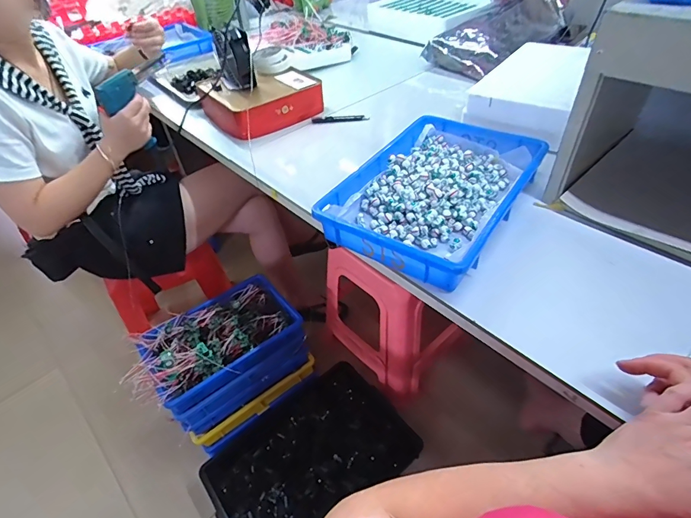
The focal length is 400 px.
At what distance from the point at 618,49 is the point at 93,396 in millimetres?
1568

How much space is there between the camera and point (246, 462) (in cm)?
108.5

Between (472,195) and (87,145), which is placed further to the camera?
(87,145)

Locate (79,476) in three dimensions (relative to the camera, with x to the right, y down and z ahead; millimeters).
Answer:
(-764, 623, 1144)

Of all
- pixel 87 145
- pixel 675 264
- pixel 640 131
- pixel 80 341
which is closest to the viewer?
pixel 675 264

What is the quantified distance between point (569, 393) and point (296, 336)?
68.1 centimetres

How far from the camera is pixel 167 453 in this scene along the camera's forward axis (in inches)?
44.45

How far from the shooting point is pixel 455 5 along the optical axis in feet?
4.216

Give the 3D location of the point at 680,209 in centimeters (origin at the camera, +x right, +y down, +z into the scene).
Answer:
(72.1, -10.6, 85.8)

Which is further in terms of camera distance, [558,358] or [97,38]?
[97,38]

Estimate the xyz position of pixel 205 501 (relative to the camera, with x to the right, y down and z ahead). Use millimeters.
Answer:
(-368, 639, 1052)

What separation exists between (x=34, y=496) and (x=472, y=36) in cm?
171.7

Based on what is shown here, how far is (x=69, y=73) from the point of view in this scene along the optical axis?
87.3 cm

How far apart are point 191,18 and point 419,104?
2.899 feet

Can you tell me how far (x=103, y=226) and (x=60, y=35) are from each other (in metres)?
0.417

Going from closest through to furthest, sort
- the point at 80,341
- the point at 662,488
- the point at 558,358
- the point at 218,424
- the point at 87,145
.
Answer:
the point at 662,488 < the point at 558,358 < the point at 87,145 < the point at 218,424 < the point at 80,341

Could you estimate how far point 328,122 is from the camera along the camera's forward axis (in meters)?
0.915

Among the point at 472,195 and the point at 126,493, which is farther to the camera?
the point at 126,493

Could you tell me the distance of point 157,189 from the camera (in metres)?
1.030

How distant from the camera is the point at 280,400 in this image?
1127mm

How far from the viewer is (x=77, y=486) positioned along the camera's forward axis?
112.5 centimetres

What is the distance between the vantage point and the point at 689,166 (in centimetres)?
72.5

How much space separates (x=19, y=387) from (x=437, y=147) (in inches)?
64.81
